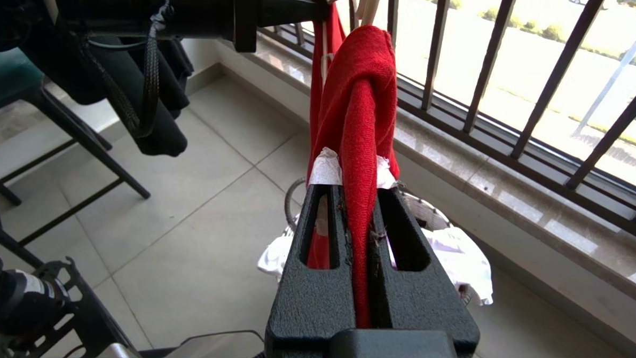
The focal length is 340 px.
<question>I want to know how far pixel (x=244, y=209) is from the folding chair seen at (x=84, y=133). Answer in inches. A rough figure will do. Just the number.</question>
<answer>22</answer>
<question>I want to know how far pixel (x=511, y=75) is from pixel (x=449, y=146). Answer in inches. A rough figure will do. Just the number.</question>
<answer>9</answer>
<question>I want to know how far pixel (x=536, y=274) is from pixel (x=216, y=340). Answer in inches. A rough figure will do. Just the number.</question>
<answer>31</answer>
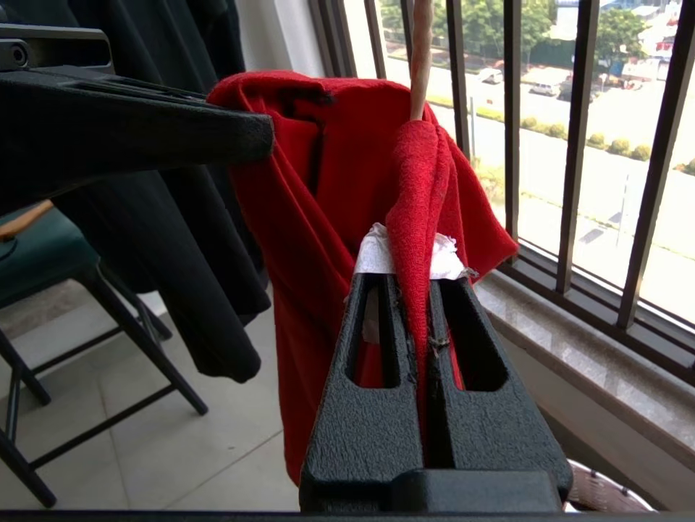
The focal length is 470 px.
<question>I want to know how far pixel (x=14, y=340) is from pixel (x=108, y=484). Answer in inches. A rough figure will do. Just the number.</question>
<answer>20</answer>
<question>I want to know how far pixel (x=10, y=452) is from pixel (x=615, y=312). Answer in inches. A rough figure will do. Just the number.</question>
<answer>51</answer>
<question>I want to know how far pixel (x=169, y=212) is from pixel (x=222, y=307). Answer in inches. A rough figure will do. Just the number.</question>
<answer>5</answer>
